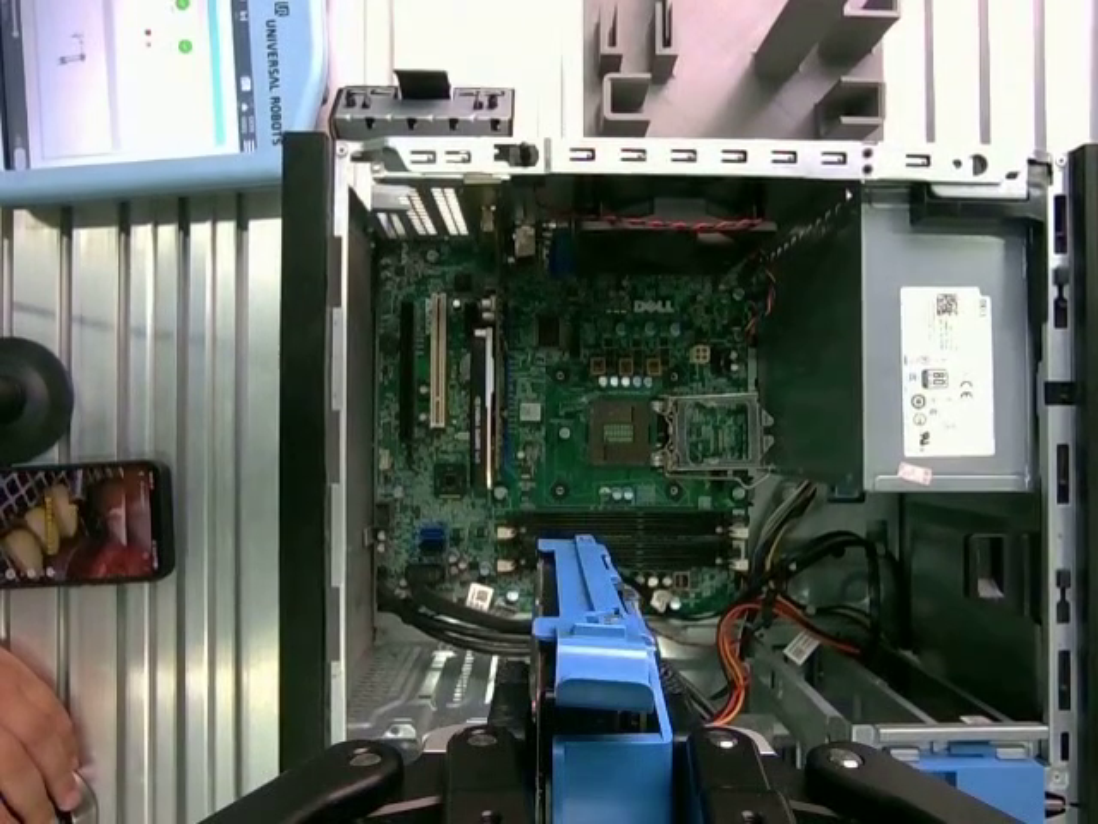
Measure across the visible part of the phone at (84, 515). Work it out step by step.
Real size ~ 7.9 cm
Edge pixels: (82, 464), (88, 584)
Size in pixels = sqrt((88 - 82)**2 + (584 - 464)**2) = 120 px
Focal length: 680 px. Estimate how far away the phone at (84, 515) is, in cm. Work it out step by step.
Distance from the camera = focal length * real size / size in pixels = 680 * 7.9 / 120 = 44.8 cm
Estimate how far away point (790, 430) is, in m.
0.39
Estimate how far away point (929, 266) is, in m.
0.31
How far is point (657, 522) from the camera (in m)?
0.44
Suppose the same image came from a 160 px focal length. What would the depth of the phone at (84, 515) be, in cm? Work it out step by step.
Distance from the camera = focal length * real size / size in pixels = 160 * 7.9 / 120 = 10.5 cm
